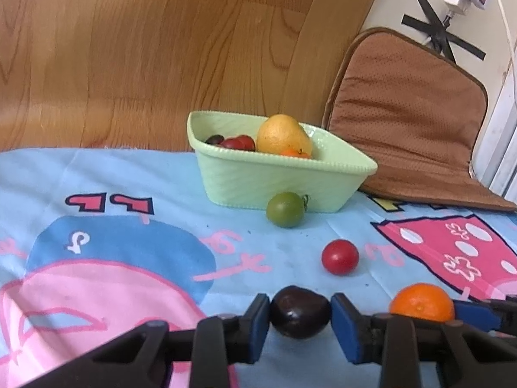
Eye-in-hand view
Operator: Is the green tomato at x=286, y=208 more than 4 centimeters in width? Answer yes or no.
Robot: No
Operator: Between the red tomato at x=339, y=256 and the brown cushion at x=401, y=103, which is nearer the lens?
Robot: That would be the red tomato.
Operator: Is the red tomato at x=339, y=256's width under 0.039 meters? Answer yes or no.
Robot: Yes
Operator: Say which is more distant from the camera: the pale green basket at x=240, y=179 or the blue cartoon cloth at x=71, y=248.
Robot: I'd go with the pale green basket.
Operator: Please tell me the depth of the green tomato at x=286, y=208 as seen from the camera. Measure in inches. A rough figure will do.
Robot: That's 10 inches.
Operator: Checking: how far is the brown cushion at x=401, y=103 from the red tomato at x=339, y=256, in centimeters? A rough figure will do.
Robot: approx 36 centimeters
